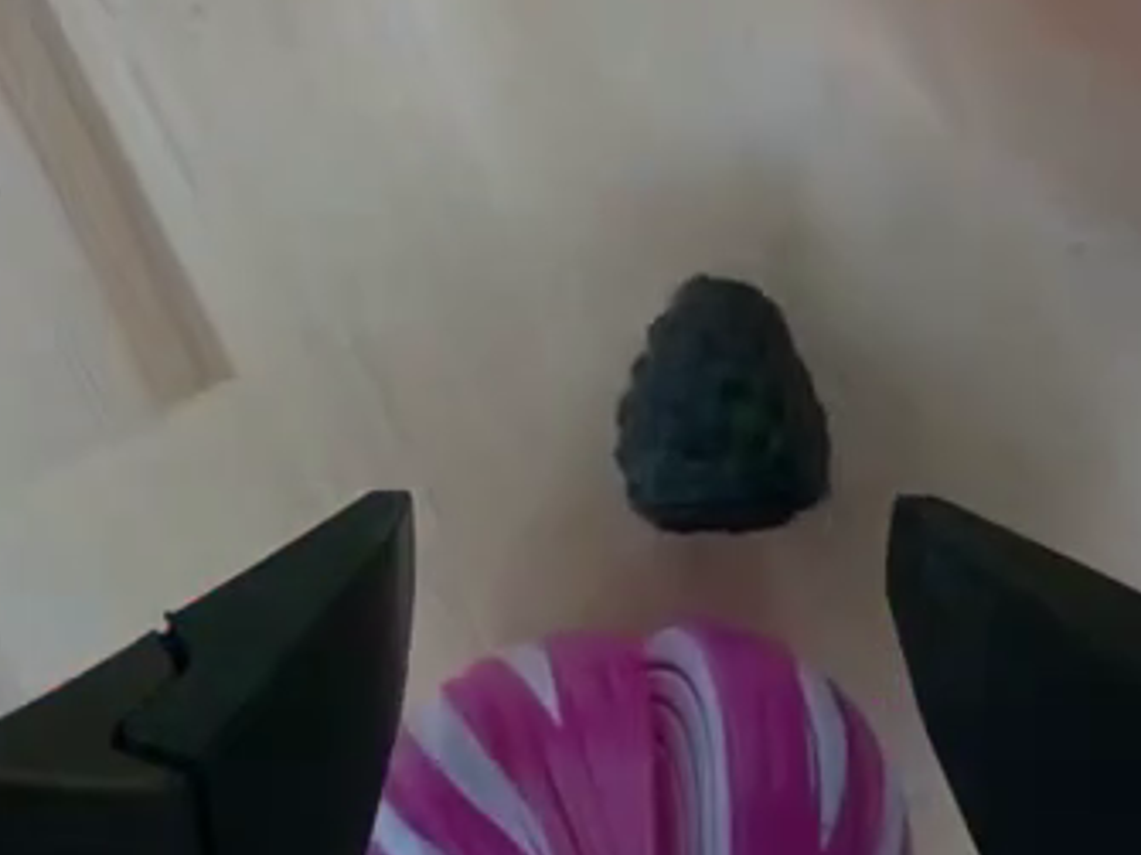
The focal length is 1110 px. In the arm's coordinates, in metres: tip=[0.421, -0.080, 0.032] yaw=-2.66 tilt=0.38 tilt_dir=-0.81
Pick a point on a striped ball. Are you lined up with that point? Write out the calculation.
Striped ball: at (638, 802)
Spot straight below the gripper: (657, 530)
Gap right in the picture ≈ -0.001 m
Gap up in the picture ≈ -0.022 m
Picture right, in the arm's axes = (cos(yaw), sin(yaw)) = (cos(-2.66), sin(-2.66)) = (-0.886, -0.463)
Picture up, in the arm's axes = (-sin(yaw), cos(yaw)) = (0.463, -0.886)
Move = gap right × picture right + gap up × picture up = -0.001 × (-0.886, -0.463) + (-0.022) × (0.463, -0.886) = (-0.009, 0.020) m
Goal = tip + move = (0.421, -0.080) + (-0.009, 0.020) = (0.412, -0.060) m
Length of the move = √((-0.009)² + 0.020²) = 0.022 m
Lined up (within 0.02 m)? 0.022 ≥ 0.02, so no
